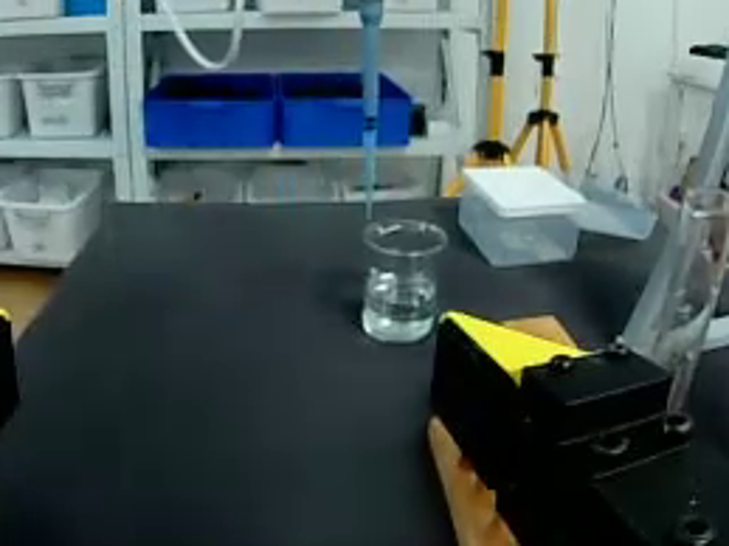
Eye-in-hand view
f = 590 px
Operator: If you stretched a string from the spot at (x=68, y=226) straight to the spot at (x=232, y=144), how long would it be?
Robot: Somewhere around 0.63 m.
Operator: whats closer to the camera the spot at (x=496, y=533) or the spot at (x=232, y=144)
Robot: Closer: the spot at (x=496, y=533)
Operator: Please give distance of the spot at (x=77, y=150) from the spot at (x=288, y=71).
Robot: I'd say 0.91 m.
